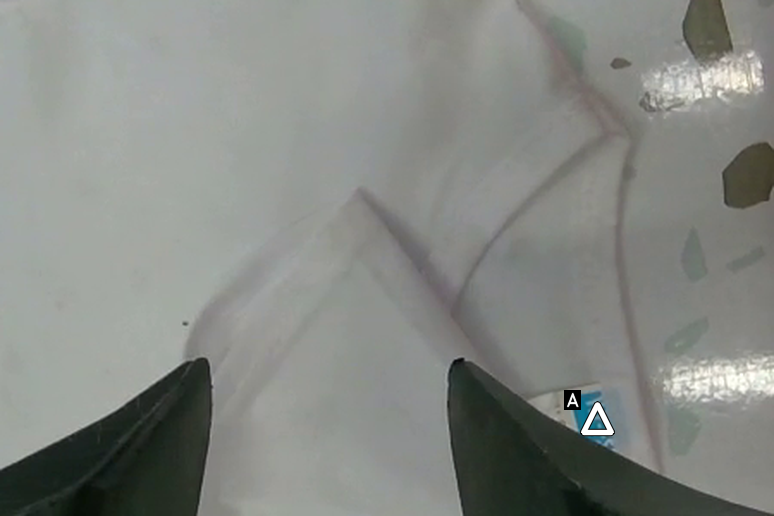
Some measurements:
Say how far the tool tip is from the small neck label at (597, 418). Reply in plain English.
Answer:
11.7 centimetres.
